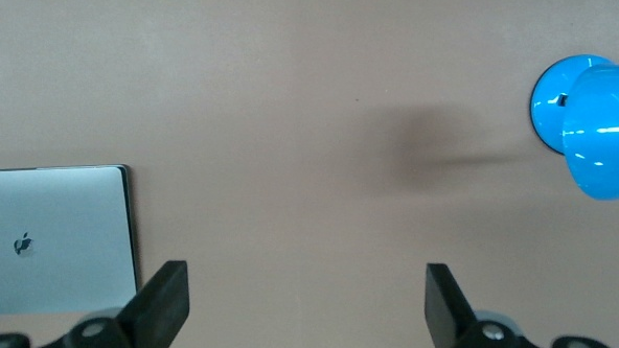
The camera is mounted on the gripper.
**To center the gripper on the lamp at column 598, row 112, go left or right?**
Right, I think.

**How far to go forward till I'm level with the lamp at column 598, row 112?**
16.4 centimeters or so.

